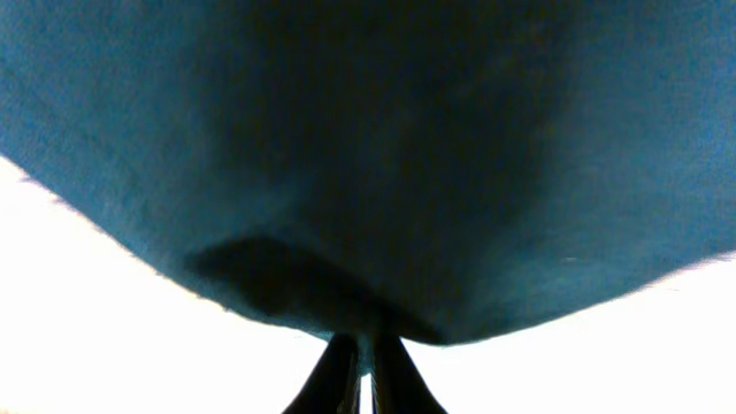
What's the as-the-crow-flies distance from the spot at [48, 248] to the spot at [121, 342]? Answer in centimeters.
Best guess: 3.8 centimeters.

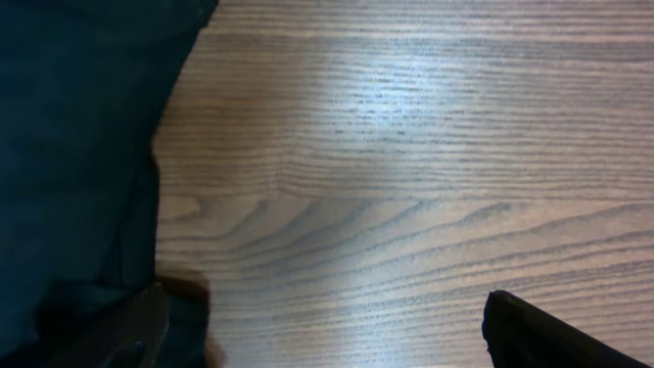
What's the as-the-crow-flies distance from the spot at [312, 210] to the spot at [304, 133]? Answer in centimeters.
Best guess: 4.6 centimeters.

